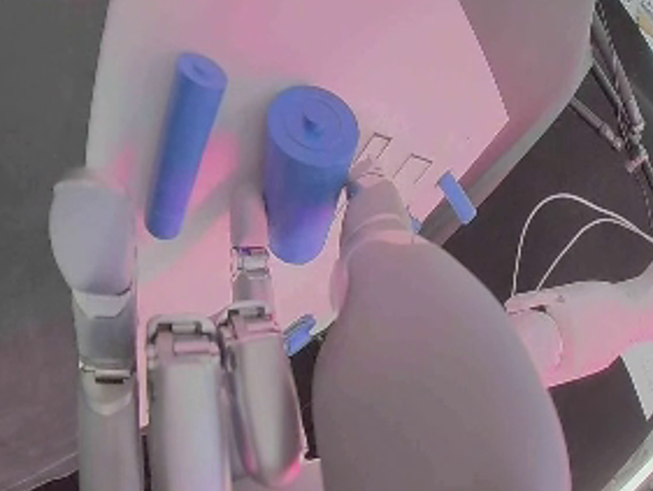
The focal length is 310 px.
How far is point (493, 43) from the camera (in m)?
0.16
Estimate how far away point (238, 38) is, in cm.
7.7
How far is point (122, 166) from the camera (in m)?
0.08
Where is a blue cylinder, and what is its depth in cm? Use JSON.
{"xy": [196, 84], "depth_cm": 6.7}
